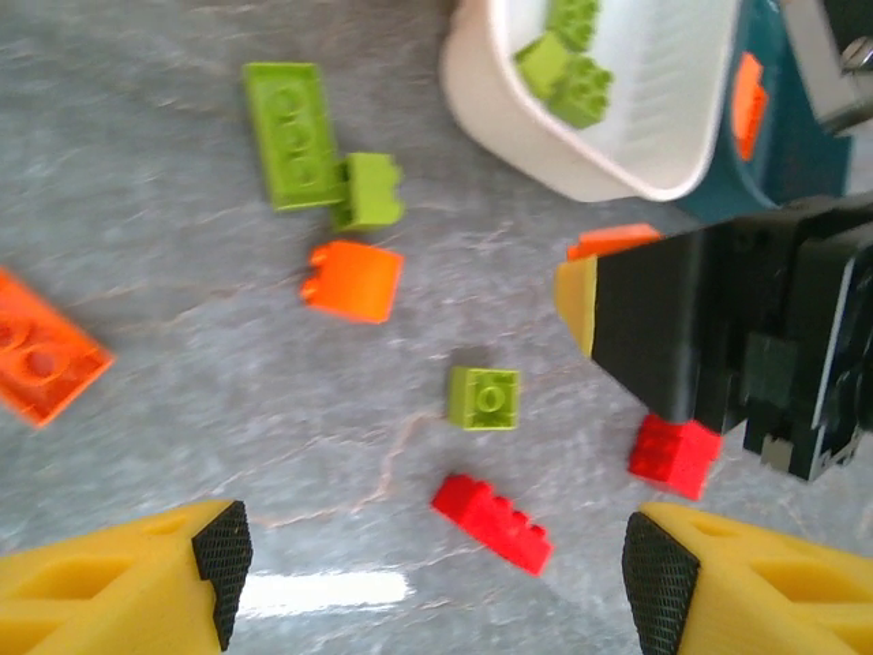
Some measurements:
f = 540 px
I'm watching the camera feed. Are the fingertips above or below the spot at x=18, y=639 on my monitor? above
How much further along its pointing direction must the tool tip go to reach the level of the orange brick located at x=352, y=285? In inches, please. 6.1 in
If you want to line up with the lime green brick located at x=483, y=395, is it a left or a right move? right
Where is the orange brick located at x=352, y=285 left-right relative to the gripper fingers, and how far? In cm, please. 3.8 cm left
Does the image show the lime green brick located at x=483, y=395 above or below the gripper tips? above
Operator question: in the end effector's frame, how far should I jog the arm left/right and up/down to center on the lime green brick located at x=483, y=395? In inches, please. 1.0 in right, then 3.4 in down
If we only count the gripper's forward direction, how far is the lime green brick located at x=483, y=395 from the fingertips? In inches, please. 6.9 in
